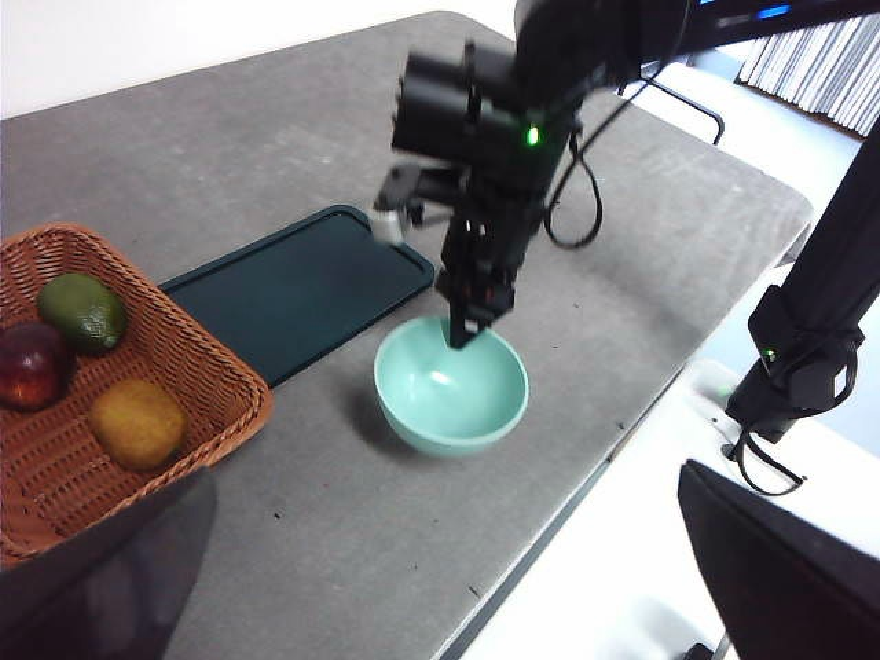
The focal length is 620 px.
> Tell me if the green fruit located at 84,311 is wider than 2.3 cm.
Yes.
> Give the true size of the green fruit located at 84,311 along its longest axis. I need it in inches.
2.9 in.
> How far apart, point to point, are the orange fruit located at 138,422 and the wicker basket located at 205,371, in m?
0.067 m.
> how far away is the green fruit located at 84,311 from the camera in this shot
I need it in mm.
502 mm.
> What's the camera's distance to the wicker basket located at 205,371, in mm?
500 mm.
